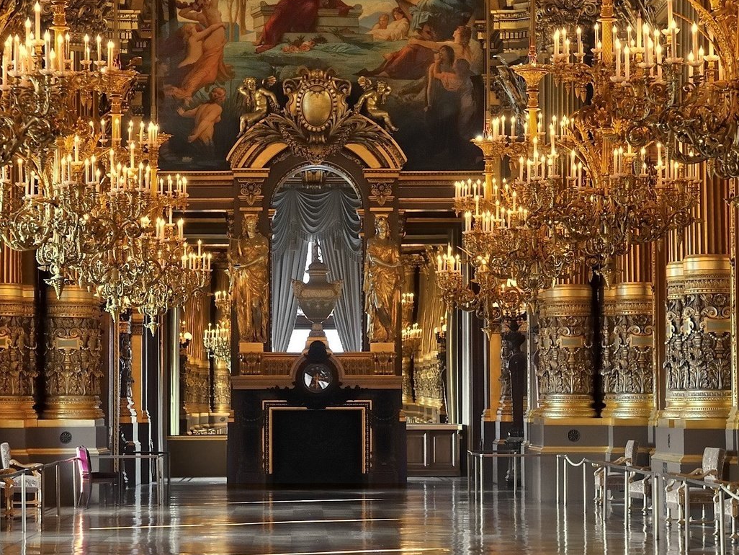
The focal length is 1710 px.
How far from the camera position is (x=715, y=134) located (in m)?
11.8

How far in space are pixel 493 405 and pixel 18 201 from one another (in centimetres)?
2213

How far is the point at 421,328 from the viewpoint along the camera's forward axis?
4705 centimetres

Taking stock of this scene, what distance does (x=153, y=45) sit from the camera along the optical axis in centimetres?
2379

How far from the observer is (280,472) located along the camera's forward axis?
36362 mm

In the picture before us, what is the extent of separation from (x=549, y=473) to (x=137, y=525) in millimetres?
7780

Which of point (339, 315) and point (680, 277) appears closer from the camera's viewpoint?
point (680, 277)

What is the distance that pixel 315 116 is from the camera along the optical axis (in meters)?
36.0

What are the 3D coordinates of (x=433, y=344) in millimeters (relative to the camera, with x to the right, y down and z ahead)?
(1712, 1771, 45531)

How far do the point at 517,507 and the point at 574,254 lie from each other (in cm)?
795

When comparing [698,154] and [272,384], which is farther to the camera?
[272,384]

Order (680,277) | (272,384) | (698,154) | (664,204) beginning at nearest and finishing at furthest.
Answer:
(698,154)
(664,204)
(680,277)
(272,384)

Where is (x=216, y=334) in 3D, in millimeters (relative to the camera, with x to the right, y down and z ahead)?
(-4029, 1489, 44927)

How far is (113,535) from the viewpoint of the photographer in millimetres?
20339

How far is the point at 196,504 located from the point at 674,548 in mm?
11255

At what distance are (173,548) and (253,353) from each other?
17721mm

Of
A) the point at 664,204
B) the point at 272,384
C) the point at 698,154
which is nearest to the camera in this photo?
the point at 698,154

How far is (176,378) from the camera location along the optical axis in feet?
140

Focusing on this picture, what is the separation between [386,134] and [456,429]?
8.17 metres

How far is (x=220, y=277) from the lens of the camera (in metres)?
46.9

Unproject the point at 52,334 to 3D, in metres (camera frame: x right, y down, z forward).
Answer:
(-5.05, 0.90, 27.07)

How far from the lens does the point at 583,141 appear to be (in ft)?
54.9
